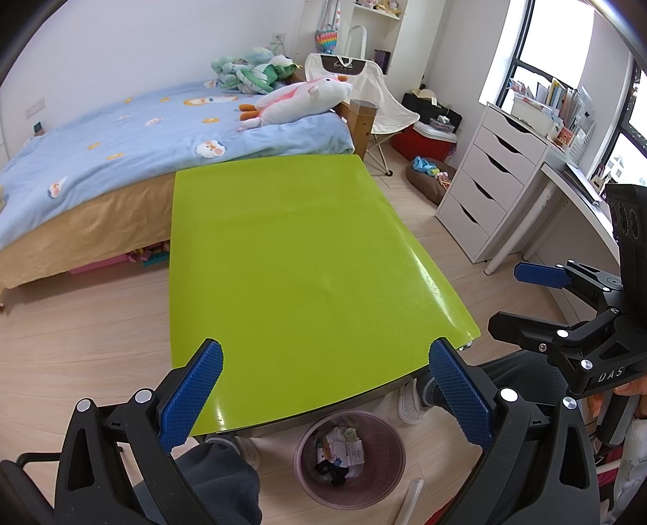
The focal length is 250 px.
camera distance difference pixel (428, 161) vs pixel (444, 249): 40 centimeters
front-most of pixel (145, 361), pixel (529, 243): Pixel (145, 361)
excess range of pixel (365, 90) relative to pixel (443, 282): 87 centimeters
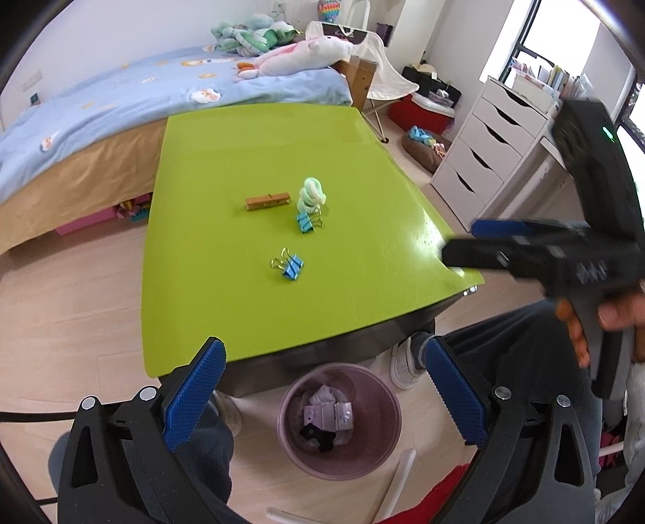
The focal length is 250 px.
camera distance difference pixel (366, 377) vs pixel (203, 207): 12 centimeters
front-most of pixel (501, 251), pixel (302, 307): Pixel (501, 251)
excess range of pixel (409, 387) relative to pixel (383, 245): 26 centimeters
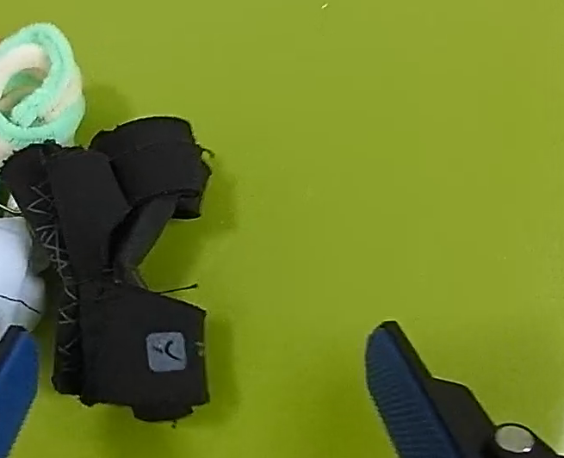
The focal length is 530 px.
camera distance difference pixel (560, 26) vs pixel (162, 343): 7 centimeters
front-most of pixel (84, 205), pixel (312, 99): Pixel (84, 205)
